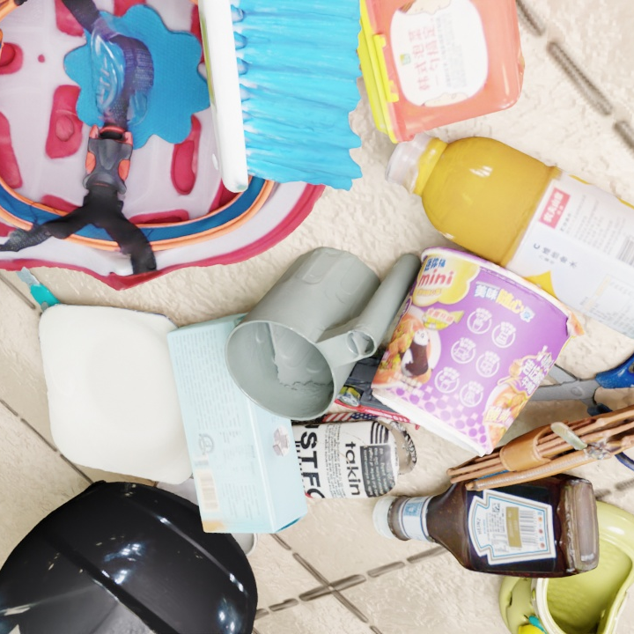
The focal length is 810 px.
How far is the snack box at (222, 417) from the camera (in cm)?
65.7
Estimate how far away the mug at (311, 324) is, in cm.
56.1
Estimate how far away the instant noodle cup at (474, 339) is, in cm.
50.4
